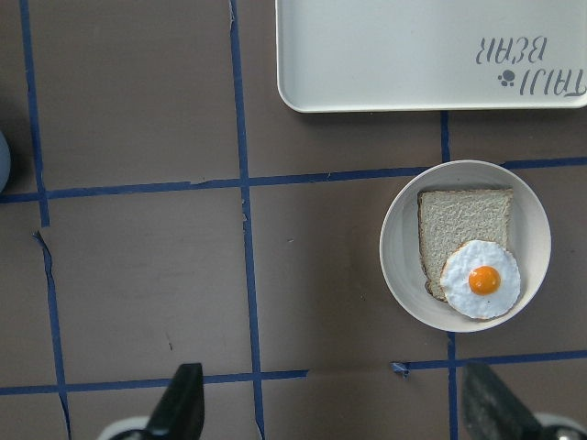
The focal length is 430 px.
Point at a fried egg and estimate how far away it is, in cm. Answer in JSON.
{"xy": [480, 277], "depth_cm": 48.4}
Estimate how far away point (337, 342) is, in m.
0.523
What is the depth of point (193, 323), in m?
0.520
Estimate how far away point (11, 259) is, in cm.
51.2
